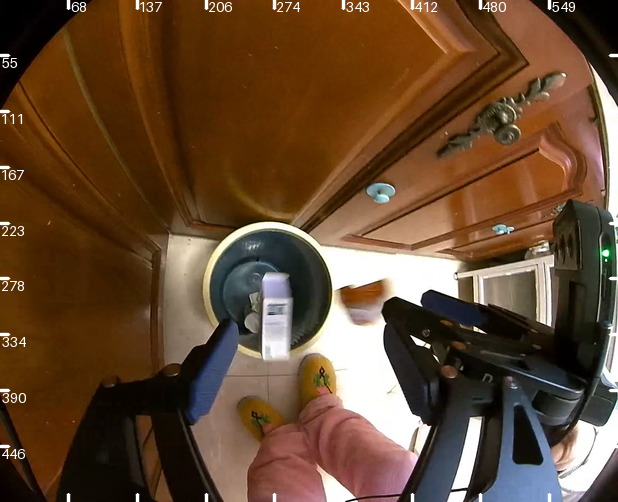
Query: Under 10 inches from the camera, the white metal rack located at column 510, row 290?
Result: Nope
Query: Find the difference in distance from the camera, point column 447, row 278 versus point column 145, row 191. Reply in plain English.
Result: Roughly 22.6 inches farther from the camera.
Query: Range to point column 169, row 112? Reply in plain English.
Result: I'd say 6.2 inches.
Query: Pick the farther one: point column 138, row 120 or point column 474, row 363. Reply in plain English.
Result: Point column 138, row 120 is more distant.
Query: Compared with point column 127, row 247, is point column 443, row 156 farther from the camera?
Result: Nope
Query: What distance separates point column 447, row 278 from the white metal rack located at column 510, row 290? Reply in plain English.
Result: Looks like 11.6 inches.
